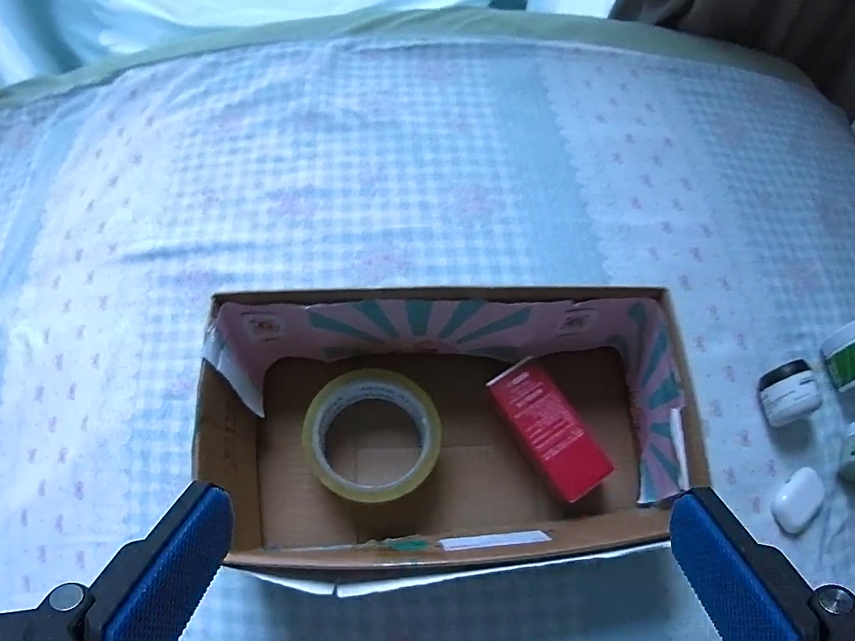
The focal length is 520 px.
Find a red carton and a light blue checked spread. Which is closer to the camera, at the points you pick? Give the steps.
Red carton: at (549, 434), depth ≈ 35.8 cm
Light blue checked spread: at (421, 179), depth ≈ 48.9 cm
Compare the depths: 35.8 < 48.9
Closer: red carton
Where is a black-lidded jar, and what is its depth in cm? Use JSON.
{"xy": [788, 392], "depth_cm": 37.7}
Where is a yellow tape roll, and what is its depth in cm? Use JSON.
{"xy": [372, 434], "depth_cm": 39.3}
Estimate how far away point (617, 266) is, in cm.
46.0
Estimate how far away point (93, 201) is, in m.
0.464
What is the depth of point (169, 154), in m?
0.493
